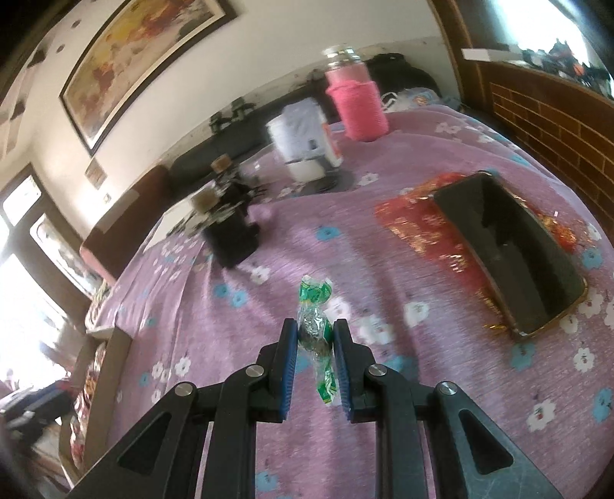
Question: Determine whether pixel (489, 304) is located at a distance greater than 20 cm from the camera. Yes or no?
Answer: No.

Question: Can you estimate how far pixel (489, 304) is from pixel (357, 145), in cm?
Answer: 32.2 cm.

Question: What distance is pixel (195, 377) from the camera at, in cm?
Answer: 18.4 cm.

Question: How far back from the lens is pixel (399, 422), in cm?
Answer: 5.3 cm.

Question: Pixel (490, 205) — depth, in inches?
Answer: 6.1 in.

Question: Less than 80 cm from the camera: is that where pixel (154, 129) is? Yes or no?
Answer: No.

